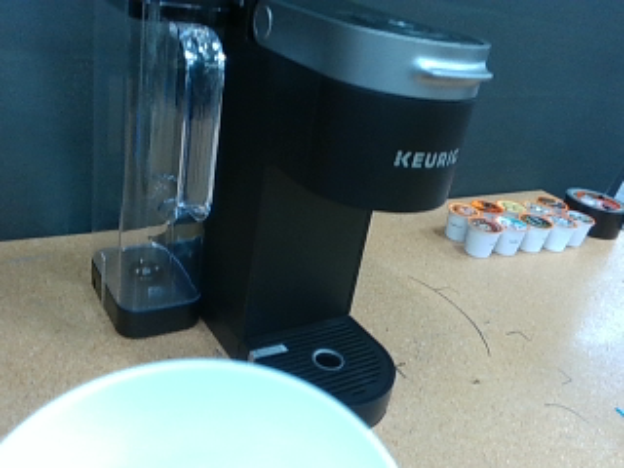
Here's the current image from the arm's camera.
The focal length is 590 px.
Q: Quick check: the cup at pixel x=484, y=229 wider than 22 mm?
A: Yes
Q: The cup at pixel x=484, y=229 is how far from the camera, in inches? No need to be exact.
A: About 32 in from the camera.
